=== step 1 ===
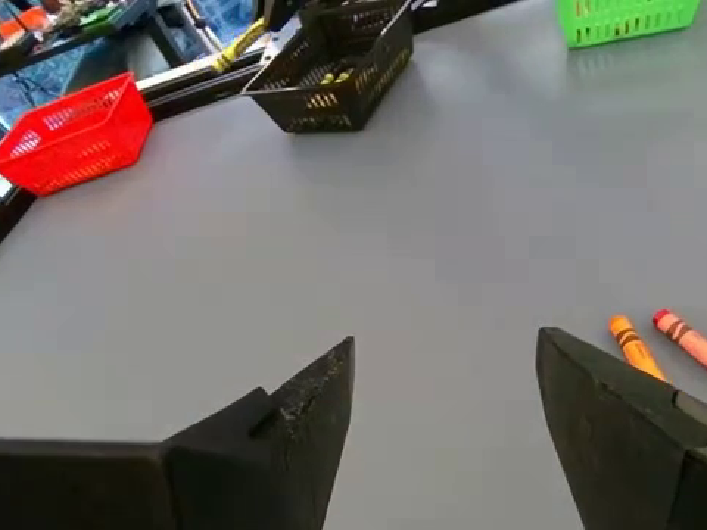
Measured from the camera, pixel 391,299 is 0.271 m away.
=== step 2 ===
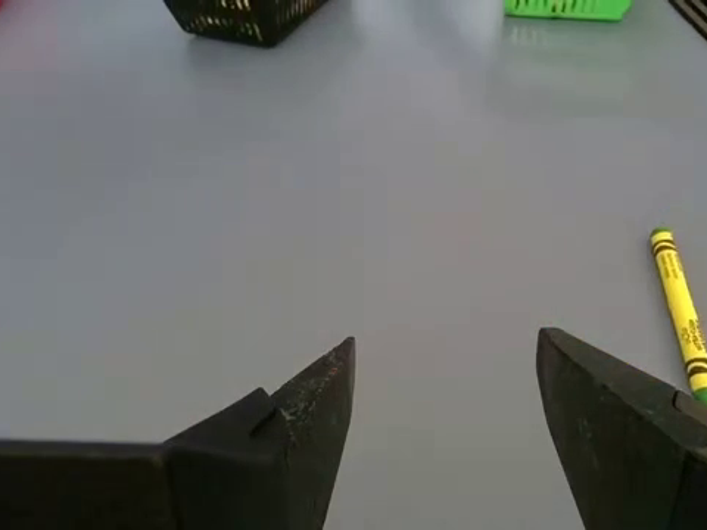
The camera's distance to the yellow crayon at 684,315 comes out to 0.178 m.
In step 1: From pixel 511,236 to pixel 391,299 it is 0.079 m.
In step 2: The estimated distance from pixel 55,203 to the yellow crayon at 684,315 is 0.314 m.
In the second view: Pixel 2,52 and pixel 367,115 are 0.314 m apart.
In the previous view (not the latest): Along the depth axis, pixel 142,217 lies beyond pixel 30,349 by 0.079 m.
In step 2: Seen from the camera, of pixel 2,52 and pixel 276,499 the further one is pixel 2,52.
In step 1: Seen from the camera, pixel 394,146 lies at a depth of 0.380 m.
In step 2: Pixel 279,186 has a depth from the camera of 0.265 m.
